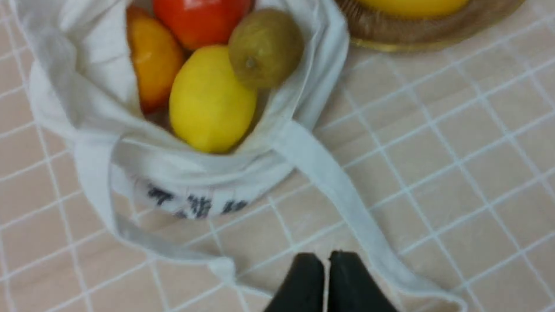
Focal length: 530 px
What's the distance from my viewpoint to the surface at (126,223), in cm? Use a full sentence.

The z-distance from the camera to the surface at (126,223) is 34 cm.

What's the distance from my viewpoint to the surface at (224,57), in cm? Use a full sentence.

The z-distance from the camera to the surface at (224,57) is 38 cm.

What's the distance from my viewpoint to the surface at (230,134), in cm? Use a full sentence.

The z-distance from the camera to the surface at (230,134) is 38 cm.

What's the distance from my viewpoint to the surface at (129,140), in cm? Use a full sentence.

The z-distance from the camera to the surface at (129,140) is 33 cm.

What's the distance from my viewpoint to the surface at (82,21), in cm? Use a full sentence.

The z-distance from the camera to the surface at (82,21) is 37 cm.

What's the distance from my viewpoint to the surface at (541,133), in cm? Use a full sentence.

The z-distance from the camera to the surface at (541,133) is 41 cm.

